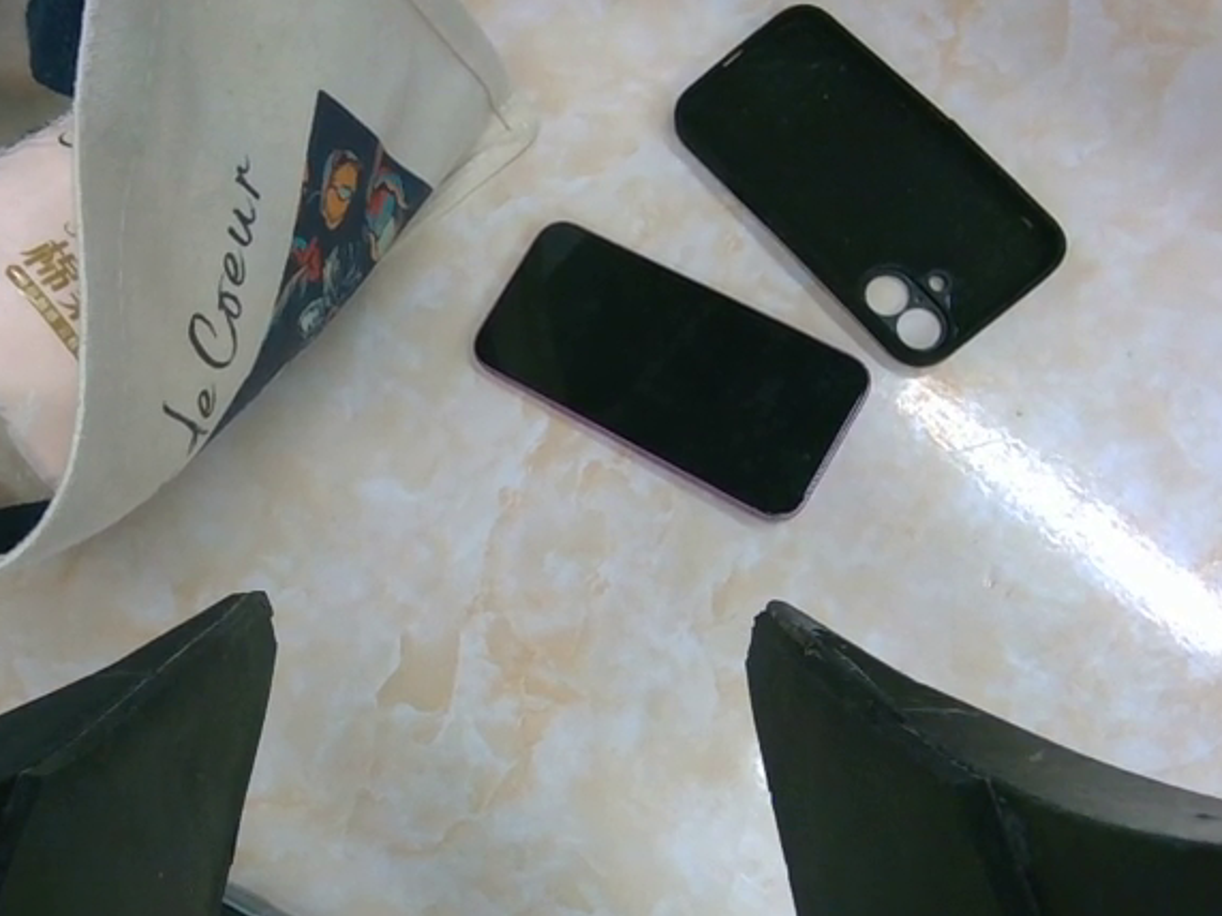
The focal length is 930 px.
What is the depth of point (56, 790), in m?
0.080
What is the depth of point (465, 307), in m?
0.393
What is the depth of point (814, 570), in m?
0.349
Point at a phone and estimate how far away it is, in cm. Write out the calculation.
Location: (696, 377)
Edges: (512, 281), (832, 449)
Apparent size = √((832 - 512)² + (449 - 281)²) = 361 px
Actual size ≈ 14.5 cm
Distance from the camera = focal length · actual size / apparent size = 930 · 14.5 / 361 = 37.4 cm
